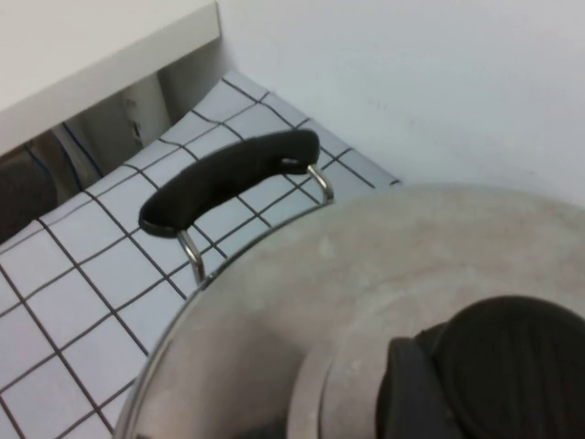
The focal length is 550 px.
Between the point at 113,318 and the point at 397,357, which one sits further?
the point at 113,318

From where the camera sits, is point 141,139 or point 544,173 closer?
point 544,173

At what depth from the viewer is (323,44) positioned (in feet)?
1.17

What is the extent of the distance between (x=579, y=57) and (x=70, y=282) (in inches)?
11.33

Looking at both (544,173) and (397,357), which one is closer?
(397,357)

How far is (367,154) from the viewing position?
38.7 centimetres

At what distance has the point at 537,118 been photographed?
0.898 feet

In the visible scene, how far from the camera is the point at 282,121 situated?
413 millimetres

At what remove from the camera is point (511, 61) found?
0.27 m

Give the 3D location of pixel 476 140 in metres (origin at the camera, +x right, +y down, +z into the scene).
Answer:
(0.101, -0.044, 0.308)

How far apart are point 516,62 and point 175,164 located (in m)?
0.22

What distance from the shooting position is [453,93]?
0.993 feet

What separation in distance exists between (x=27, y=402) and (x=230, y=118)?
0.23 meters

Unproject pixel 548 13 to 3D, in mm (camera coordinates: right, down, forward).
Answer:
(110, -89, 242)

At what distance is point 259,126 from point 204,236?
0.10 m

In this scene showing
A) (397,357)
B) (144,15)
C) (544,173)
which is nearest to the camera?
(397,357)

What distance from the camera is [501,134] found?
0.965 feet

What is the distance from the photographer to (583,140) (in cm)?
26.2

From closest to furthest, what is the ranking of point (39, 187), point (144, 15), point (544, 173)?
point (544, 173) < point (144, 15) < point (39, 187)

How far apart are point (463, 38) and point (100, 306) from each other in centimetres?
24.3

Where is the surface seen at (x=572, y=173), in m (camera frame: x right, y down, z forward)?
(0.137, -0.022, 0.275)

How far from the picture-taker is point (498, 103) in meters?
0.28

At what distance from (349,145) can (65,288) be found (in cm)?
21.0
